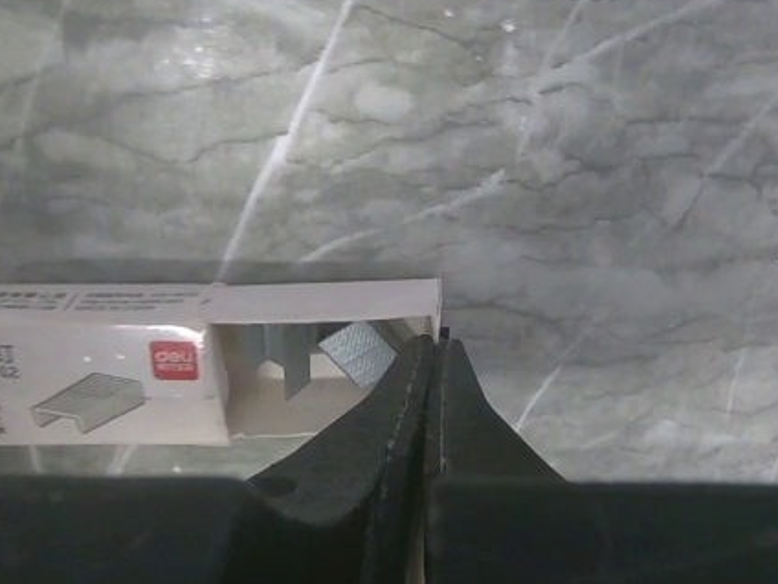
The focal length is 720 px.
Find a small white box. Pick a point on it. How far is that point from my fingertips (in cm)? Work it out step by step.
Where the fingertips would meet: pixel (435, 354), depth ≈ 14.9 cm
Small white box: pixel (46, 364), depth ≈ 13.5 cm
Forward = object depth - fingertip depth = 13.5 - 14.9 = -1.4 cm
Right of the fingertips ≈ -7.3 cm
Down from the fingertips ≈ 0.0 cm
Distance = √(forward² + right² + down²) = √((-1.4)² + (-7.3)² + 0.0²) = 7.4 cm
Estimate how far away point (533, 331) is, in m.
0.157
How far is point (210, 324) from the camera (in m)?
0.137
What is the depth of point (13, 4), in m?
0.115
